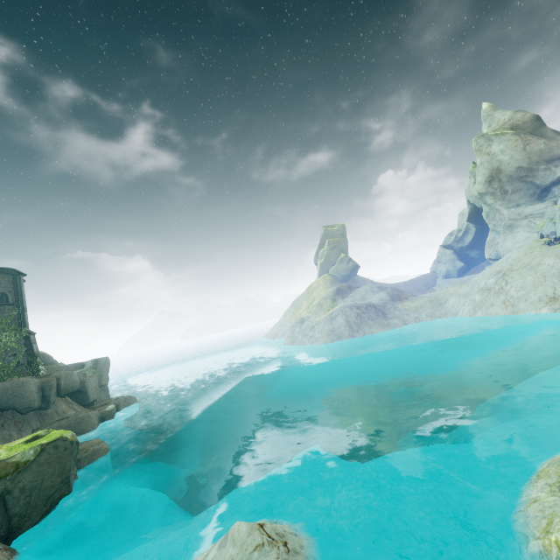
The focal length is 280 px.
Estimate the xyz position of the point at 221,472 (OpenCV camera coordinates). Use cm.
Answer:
(-497, 1641, 2392)

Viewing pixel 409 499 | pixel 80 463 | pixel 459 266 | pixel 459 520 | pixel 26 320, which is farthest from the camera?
pixel 459 266

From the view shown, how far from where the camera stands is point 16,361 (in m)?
23.1

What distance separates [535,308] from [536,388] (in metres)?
16.6

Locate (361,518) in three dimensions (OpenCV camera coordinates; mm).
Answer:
(2266, 6603, 7754)

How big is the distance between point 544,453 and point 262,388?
3535 centimetres

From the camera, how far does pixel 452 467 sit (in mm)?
8930

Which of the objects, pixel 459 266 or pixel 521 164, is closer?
pixel 521 164

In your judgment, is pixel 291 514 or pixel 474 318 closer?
pixel 291 514

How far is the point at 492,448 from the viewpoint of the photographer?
9578mm

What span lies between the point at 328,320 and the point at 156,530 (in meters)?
34.8

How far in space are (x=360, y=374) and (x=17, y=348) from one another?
32547 mm

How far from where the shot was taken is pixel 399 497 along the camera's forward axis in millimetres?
8203

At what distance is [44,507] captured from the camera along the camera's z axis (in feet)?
34.0

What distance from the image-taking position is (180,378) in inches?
2682

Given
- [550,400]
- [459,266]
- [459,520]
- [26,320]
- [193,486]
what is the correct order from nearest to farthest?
1. [459,520]
2. [550,400]
3. [193,486]
4. [26,320]
5. [459,266]

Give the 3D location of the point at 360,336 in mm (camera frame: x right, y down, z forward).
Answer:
(11089, 7817, 38781)

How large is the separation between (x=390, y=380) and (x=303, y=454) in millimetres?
21050

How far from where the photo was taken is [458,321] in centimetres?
3541

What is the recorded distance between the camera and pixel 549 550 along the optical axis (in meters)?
5.43

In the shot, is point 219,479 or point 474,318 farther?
point 474,318

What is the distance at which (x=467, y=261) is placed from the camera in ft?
196

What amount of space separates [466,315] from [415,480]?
106 ft
